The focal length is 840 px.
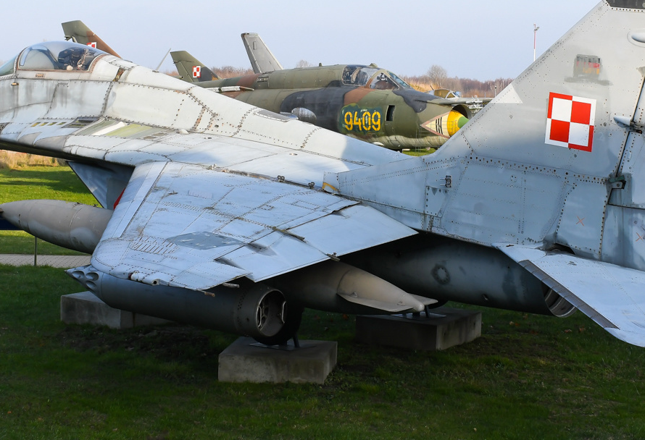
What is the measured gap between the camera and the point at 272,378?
10028 mm

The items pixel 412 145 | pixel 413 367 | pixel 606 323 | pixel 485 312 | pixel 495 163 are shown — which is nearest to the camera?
pixel 606 323

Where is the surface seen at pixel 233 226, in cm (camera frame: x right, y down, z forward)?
(-91, 6, 885)

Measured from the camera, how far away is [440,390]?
9.85 metres

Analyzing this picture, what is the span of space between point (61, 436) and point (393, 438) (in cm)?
318

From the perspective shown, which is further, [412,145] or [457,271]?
[412,145]

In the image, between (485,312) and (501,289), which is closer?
(501,289)

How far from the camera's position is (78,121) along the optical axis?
12.4m

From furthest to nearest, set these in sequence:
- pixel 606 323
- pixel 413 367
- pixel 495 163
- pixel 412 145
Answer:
1. pixel 412 145
2. pixel 413 367
3. pixel 495 163
4. pixel 606 323

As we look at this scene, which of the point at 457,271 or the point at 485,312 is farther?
the point at 485,312

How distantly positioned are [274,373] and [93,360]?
2522 millimetres

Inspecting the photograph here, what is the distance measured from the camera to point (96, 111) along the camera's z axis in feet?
40.8

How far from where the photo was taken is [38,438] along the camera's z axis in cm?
832

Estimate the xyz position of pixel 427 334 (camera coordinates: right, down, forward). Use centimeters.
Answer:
(144, 157, 1138)

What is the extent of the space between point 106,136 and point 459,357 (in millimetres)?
5638

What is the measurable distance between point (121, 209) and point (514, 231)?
4311 millimetres

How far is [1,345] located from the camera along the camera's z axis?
1153 cm

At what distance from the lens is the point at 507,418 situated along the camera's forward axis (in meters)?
8.81

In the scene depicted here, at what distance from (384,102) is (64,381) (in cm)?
1486

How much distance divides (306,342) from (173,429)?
2.51 metres

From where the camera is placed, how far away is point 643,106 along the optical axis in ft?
26.8

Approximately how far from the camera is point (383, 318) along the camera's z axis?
459 inches

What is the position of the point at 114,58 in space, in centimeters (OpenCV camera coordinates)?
(-306, -241, 1284)
